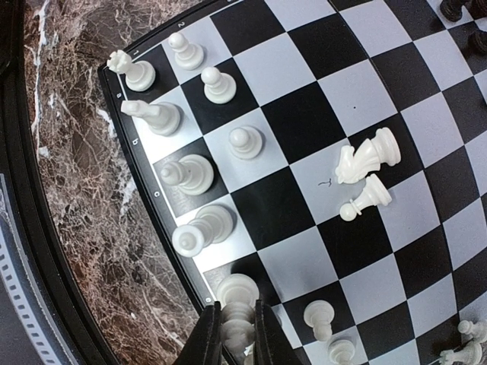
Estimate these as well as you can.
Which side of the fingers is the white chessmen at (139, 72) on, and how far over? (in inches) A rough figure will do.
Left 2 inches.

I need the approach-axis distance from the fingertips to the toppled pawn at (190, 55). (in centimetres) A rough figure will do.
Roughly 7 centimetres.

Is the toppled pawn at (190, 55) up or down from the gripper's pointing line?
Up.

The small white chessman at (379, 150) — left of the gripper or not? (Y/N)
N.

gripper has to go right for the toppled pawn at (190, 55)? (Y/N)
N.

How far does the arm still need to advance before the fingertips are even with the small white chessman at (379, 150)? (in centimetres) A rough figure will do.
Roughly 3 centimetres.

